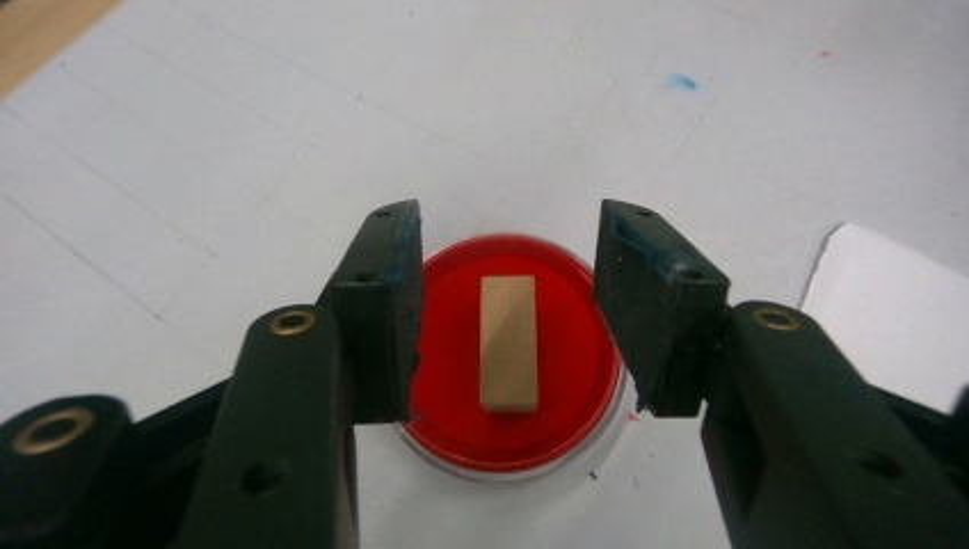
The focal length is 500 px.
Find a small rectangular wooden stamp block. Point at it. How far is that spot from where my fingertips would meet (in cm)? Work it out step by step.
Where the fingertips would meet: pixel (506, 253), depth ~ 10.8 cm
Small rectangular wooden stamp block: pixel (510, 341), depth ~ 13.2 cm
Ahead = object depth - fingertip depth = 13.2 - 10.8 = 2.4 cm
Right of the fingertips ~ 0.2 cm
Down from the fingertips ~ 2.2 cm
Distance = sqrt(ahead**2 + right**2 + down**2) = sqrt(2.4**2 + 0.2**2 + 2.2**2) = 3.3 cm
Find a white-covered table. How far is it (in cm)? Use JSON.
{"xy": [229, 138], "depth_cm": 21.4}
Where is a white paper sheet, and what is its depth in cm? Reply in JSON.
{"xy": [878, 284], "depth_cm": 16.5}
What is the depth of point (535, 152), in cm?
19.8
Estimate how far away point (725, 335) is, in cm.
7.8
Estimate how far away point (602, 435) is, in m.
0.156
